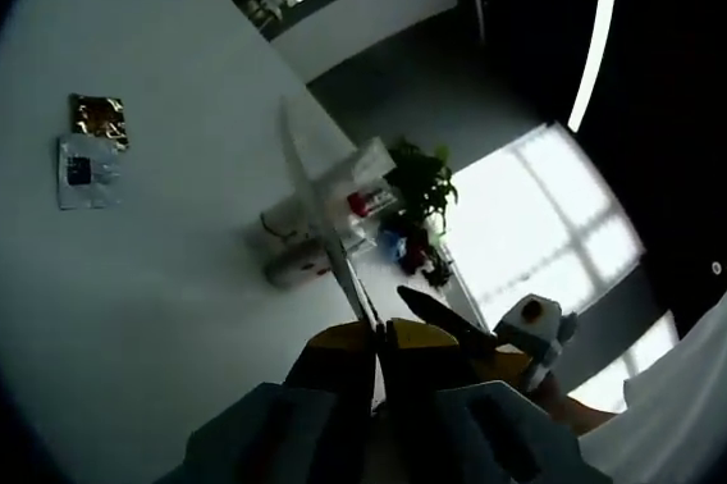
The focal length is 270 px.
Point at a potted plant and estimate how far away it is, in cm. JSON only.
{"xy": [419, 178], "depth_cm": 101.9}
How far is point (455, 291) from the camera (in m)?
2.173
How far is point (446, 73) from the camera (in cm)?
291.1
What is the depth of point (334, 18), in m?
2.219
